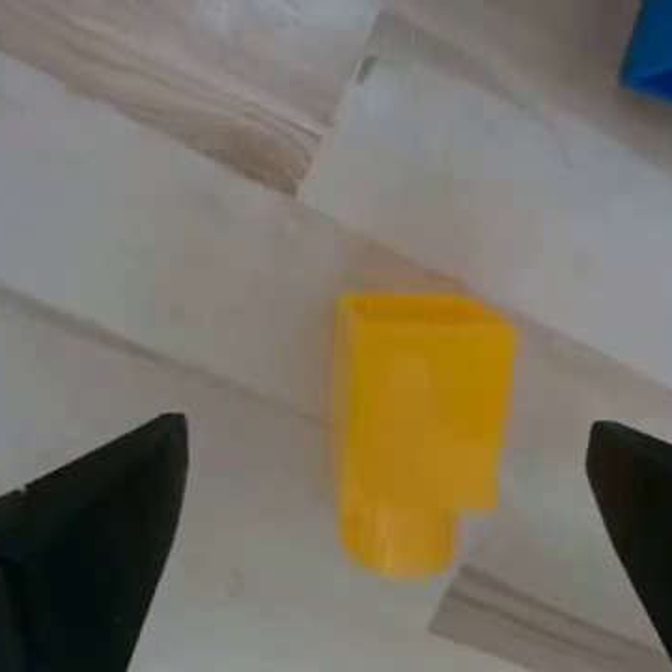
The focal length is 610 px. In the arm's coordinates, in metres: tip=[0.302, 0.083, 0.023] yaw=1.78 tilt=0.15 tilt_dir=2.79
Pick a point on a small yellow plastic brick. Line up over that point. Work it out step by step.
Small yellow plastic brick: at (422, 344)
Where the gripper would land: (388, 428)
Gap right in the image ≈ 0.006 m
Gap up in the image ≈ 0.016 m
Image right, in the arm's axes = (cos(yaw), sin(yaw)) = (cos(1.78), sin(1.78)) = (-0.208, 0.978)
Image up, in the arm's axes = (-sin(yaw), cos(yaw)) = (-0.978, -0.208)
Move = gap right × image right + gap up × image up = 0.006 × (-0.208, 0.978) + 0.016 × (-0.978, -0.208) = (-0.017, 0.003) m
Target = tip + move = (0.302, 0.083) + (-0.017, 0.003) = (0.285, 0.086) m
Length of the move = √((-0.017)² + 0.003²) = 0.017 m
Lined up before moving (within 0.02 m)? 0.017 < 0.02, so yes
